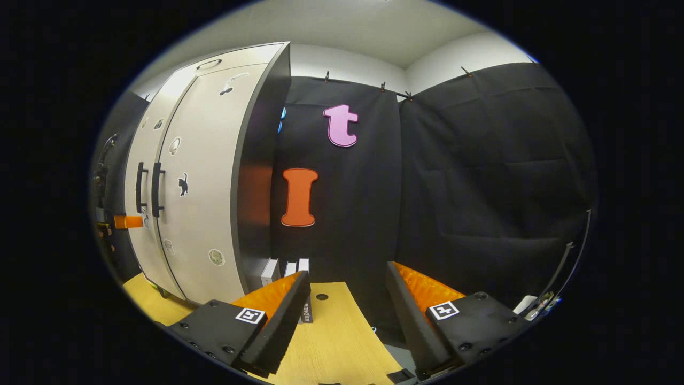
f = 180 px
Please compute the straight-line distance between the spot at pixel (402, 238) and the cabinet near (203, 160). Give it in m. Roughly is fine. About 1.01 meters
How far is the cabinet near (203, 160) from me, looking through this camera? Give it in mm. About 281 millimeters
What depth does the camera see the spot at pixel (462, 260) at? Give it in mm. About 581 millimeters
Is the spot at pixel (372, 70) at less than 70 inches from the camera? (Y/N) Y
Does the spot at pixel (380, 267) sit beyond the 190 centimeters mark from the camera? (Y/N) N
